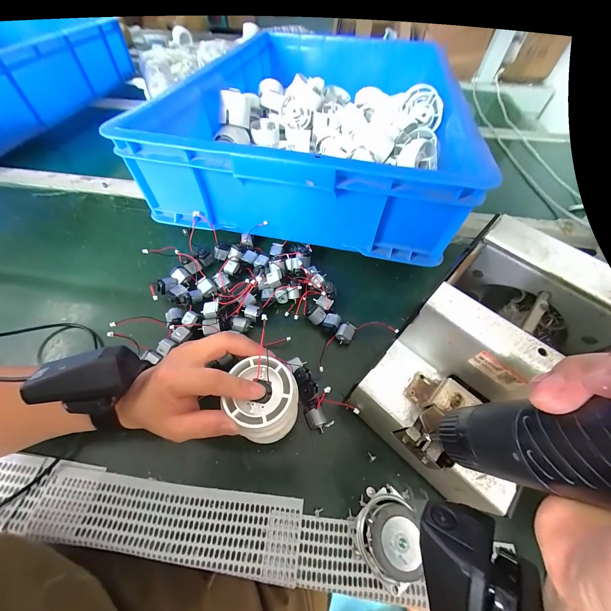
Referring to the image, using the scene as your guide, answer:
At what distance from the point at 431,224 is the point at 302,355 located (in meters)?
0.21

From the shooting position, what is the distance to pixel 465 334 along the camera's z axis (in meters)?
0.17

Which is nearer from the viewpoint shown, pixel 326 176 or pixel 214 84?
pixel 326 176

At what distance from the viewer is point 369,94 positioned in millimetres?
432

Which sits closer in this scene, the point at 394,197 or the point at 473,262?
the point at 473,262

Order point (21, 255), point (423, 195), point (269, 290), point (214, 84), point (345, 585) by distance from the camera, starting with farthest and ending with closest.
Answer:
point (214, 84) → point (21, 255) → point (269, 290) → point (423, 195) → point (345, 585)

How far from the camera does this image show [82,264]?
0.36 meters

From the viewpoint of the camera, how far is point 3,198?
42.8 cm

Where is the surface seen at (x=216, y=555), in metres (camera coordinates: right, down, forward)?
(-0.072, 0.203, 0.211)

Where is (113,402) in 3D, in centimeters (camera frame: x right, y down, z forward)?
(-15.0, 7.5, 20.3)

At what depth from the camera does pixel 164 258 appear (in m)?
0.36

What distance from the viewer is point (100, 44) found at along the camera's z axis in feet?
2.28

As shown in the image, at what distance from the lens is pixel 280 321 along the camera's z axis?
1.074 feet

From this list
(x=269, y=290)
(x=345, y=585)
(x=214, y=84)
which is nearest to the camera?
(x=345, y=585)

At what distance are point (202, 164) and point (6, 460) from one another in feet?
1.11

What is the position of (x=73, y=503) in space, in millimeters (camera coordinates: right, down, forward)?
(-200, 172, 225)

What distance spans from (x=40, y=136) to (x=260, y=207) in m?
0.57

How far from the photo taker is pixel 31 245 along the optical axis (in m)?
0.38

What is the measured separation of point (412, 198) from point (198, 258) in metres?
0.27

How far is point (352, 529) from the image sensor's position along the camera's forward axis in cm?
22.4

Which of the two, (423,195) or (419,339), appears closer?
(419,339)

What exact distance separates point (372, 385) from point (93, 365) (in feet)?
0.69

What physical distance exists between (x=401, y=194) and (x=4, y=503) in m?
0.45
